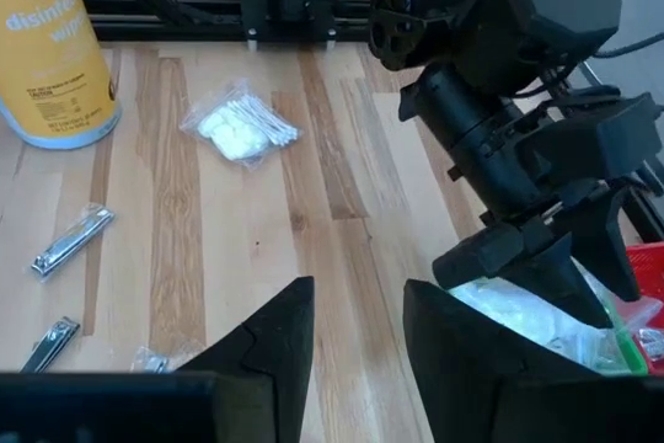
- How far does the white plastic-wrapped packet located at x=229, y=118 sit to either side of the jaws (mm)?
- 115 mm to the left.
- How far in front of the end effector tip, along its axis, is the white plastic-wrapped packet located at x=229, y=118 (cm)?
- ~36.1 cm.
